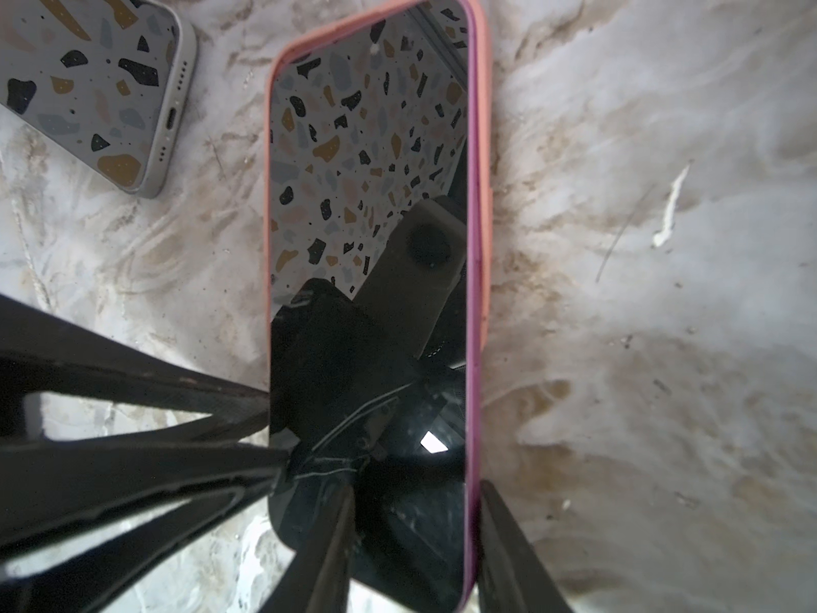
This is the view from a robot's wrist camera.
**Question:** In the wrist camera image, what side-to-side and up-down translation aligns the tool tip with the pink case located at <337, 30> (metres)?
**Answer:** Aligning the claw with the pink case in the gripper's frame takes 0.021 metres left and 0.109 metres up.

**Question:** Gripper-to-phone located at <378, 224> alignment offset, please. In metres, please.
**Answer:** Lining up the fingers on the phone located at <378, 224> means moving them 0.009 metres left and 0.062 metres up.

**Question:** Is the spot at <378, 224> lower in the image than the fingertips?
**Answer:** No.

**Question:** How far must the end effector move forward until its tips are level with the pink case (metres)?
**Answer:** The fingertips would draw level with the pink case after a forward move of 0.063 metres.

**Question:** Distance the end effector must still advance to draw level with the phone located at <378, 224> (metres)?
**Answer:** Projected onto the approach axis, the distance from the fingertips to the phone located at <378, 224> comes to 0.035 metres.

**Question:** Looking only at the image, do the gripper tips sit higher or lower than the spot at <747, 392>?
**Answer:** In the image, the gripper tips appear lower than the spot at <747, 392>.

